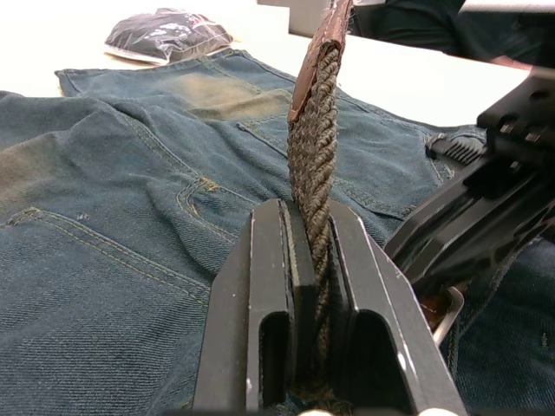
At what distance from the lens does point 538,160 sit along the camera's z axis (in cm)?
12.7

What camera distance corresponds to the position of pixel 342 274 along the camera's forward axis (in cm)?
6.4

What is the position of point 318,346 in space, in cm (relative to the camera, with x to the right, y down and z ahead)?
(0.8, 2.7, 6.5)

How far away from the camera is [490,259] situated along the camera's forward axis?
0.134m

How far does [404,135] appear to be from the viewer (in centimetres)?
35.0

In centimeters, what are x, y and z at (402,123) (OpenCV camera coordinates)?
(13.9, -9.1, 37.7)

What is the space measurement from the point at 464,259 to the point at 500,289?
2.94 inches

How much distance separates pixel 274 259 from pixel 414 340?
0.027 meters

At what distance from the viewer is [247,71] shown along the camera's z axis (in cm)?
51.4

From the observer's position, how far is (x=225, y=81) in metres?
0.471

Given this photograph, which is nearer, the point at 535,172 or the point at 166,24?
the point at 535,172

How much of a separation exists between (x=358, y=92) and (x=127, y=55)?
0.359 meters

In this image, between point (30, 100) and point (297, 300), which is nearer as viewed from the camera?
point (297, 300)

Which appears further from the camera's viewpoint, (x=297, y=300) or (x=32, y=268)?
(x=32, y=268)

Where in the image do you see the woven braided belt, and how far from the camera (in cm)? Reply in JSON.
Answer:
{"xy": [315, 165], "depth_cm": 7.7}

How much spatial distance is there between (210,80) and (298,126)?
41.0cm

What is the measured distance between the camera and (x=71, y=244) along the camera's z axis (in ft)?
0.672

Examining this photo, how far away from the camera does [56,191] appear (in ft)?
0.788
